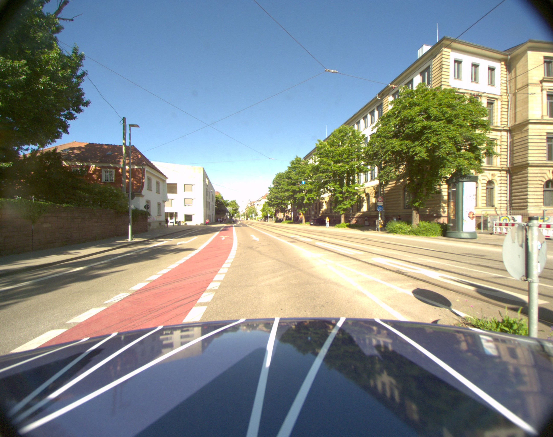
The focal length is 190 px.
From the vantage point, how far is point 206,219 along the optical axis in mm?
48868

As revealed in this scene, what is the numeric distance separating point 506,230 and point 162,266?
22.8 m

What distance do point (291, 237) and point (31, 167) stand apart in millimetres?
17203

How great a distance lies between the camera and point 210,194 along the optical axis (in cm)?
5863

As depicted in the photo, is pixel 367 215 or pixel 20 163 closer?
pixel 20 163

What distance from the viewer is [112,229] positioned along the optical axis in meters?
16.0

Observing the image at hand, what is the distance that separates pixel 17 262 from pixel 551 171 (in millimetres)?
41574

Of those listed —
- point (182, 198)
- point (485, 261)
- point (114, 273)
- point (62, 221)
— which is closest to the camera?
point (114, 273)

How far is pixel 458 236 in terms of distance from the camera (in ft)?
44.8

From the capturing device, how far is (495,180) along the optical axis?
21.8 m

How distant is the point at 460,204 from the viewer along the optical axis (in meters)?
13.6

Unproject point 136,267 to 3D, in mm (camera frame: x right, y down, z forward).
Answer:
(-5299, 1764, 7287)

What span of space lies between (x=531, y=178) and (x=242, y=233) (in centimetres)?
3097

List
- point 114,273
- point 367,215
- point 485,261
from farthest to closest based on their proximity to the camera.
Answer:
point 367,215 > point 485,261 > point 114,273

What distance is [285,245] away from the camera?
11.8m

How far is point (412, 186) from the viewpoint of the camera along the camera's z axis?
16.7 meters

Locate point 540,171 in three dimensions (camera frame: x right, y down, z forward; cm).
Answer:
(2757, -517, 2035)

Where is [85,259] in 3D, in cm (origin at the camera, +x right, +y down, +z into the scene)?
(-900, 181, 907)

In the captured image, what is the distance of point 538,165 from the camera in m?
20.0

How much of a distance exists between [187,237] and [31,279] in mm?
12295

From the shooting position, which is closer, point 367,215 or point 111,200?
point 111,200

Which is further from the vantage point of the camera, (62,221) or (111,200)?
(111,200)

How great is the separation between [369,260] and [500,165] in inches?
1064
